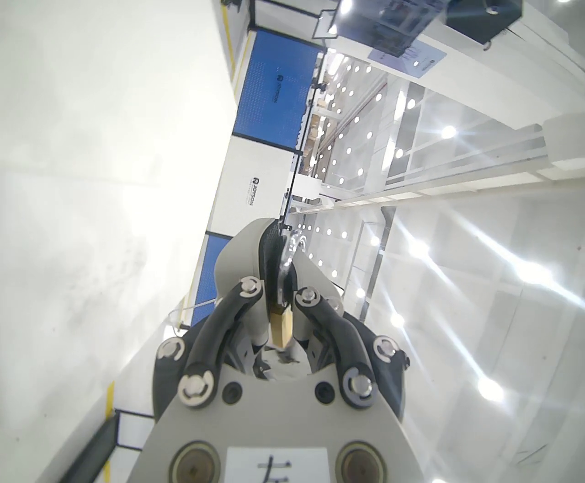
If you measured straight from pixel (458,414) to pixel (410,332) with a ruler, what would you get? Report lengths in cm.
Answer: Estimated: 212.5 centimeters.
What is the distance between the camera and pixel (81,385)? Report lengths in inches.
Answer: 9.4 inches.
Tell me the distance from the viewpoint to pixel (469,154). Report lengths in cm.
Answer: Depth: 511.2 centimeters.
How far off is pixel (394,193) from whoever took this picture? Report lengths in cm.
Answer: The depth is 632.4 centimeters.
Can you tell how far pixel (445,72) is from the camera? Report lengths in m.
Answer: The camera is 2.804 meters from pixel (445,72).
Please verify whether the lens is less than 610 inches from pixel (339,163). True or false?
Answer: True
